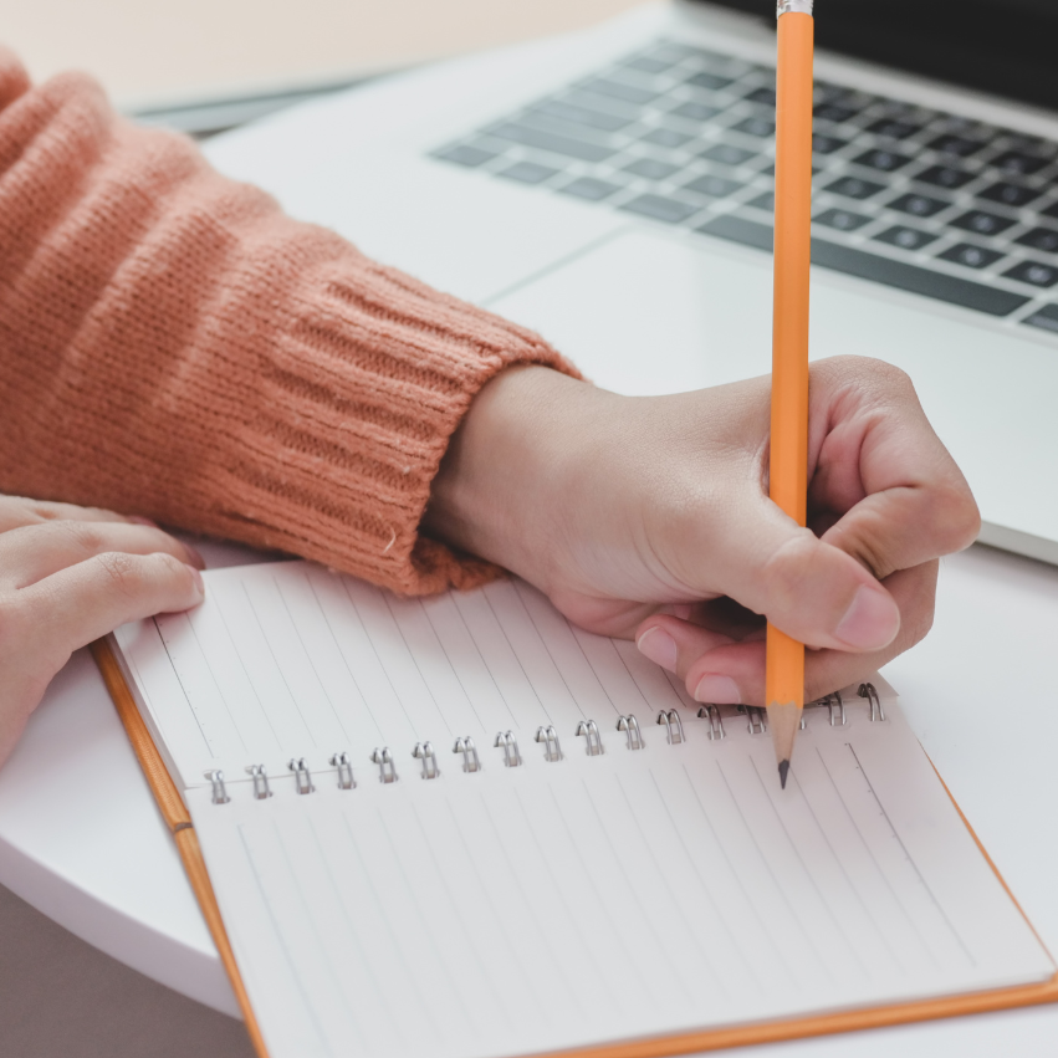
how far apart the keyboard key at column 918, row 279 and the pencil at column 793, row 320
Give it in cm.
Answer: Around 18.4 cm, point to point.
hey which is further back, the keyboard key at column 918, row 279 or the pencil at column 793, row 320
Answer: That's the keyboard key.
